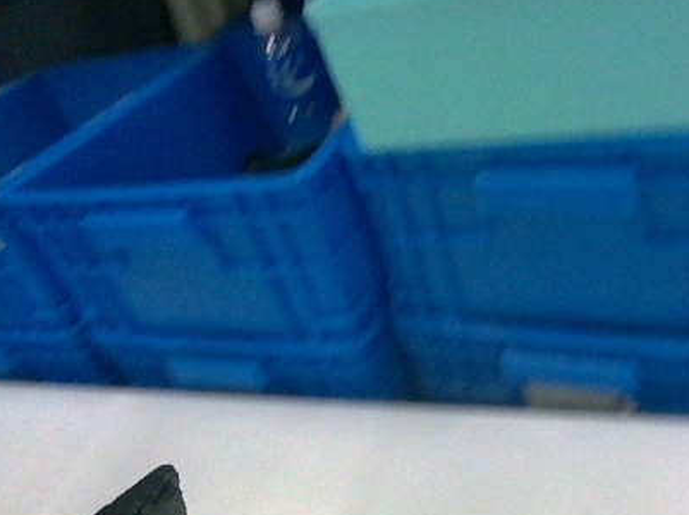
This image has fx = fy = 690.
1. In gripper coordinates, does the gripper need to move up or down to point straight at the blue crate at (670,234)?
down
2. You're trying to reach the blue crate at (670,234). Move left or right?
right
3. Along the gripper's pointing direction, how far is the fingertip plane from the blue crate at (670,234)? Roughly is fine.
approximately 0.35 meters
